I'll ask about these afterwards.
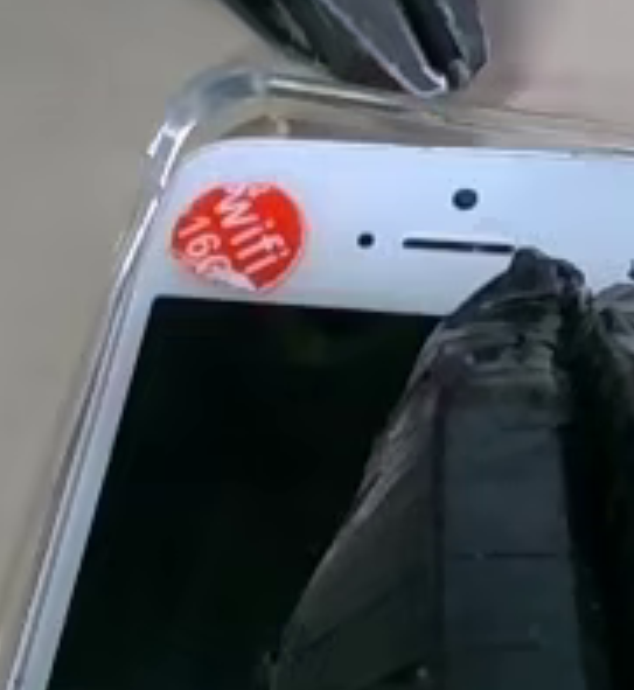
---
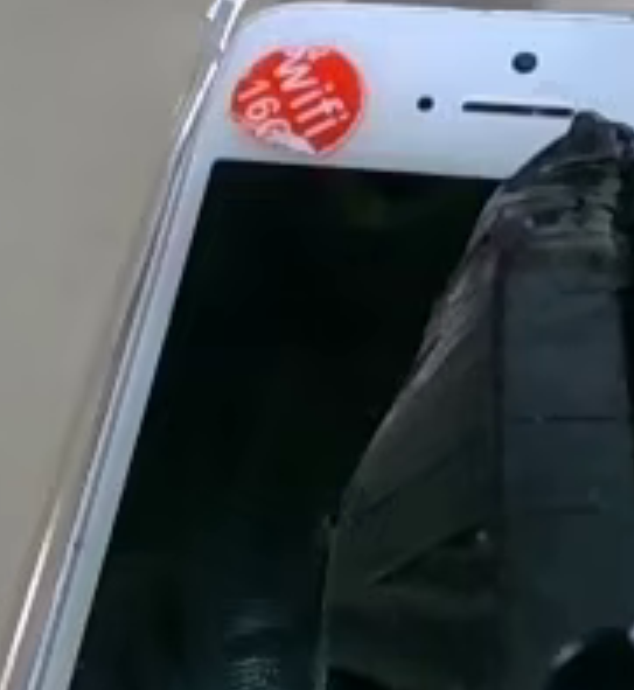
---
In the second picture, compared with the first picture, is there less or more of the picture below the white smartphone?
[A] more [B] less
A
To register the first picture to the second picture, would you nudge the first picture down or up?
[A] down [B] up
B
